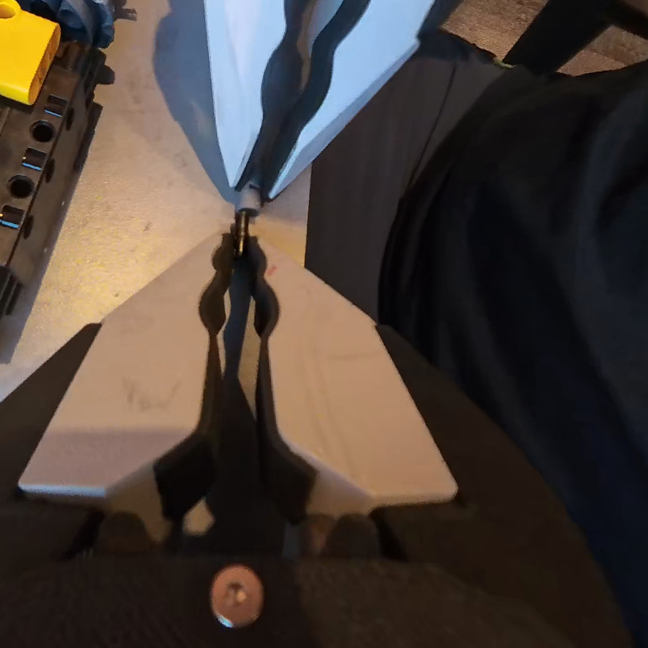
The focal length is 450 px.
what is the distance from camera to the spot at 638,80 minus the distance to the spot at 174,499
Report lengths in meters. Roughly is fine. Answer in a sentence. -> The spot at 638,80 sits 0.16 metres further back.
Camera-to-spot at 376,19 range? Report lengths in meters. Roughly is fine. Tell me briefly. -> Maybe 0.12 metres.
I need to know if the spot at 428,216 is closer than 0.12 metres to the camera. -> No.
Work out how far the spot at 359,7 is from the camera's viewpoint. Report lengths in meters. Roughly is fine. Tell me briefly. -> Approximately 0.12 metres.
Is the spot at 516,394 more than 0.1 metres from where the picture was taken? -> Yes.
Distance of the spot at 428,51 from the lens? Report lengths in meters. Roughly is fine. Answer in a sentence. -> I'd estimate 0.32 metres.
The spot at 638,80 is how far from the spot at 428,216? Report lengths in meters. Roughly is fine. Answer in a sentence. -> It comes to 0.11 metres.
